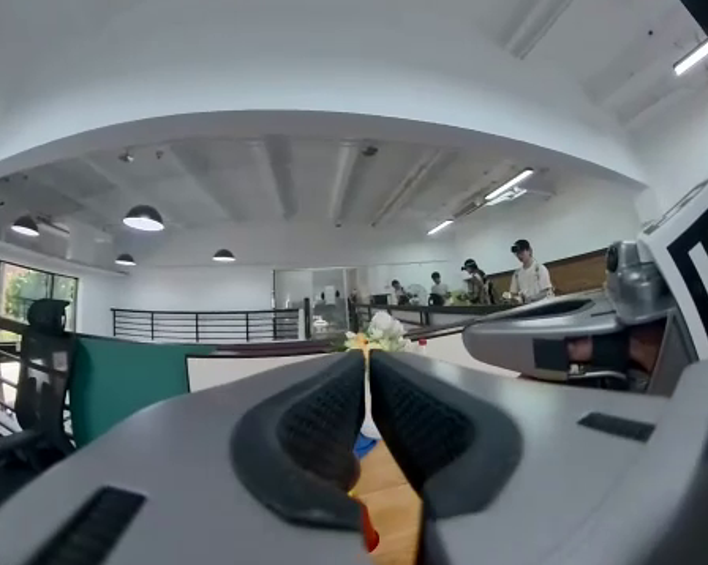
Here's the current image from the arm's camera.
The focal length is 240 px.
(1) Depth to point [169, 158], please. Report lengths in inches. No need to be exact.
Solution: About 108 inches.
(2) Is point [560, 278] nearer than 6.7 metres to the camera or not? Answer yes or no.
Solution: Yes.
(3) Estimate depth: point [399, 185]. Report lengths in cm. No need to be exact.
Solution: About 434 centimetres.
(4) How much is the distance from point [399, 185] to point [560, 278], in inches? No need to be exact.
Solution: About 146 inches.
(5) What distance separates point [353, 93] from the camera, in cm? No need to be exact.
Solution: About 107 centimetres.
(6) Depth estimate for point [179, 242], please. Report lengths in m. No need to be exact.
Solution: About 5.04 metres.
